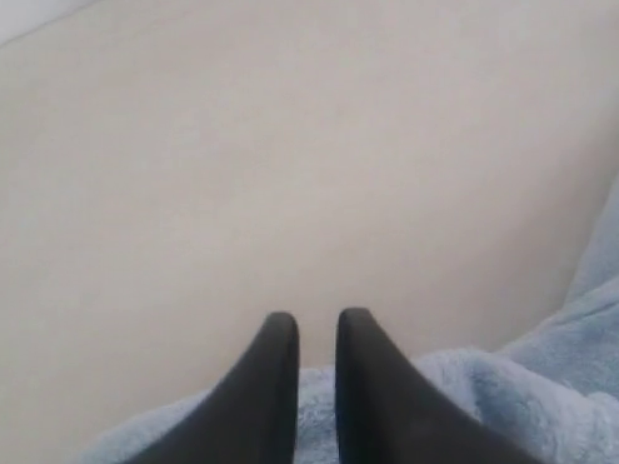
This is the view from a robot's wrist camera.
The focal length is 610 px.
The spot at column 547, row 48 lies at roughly 365 mm from the camera.
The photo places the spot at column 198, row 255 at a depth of 333 mm.
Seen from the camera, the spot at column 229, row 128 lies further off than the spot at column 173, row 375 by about 77 mm.
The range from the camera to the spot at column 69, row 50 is 443 mm.
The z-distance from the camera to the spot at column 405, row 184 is 333 mm.
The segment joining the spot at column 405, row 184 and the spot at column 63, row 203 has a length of 202 mm.
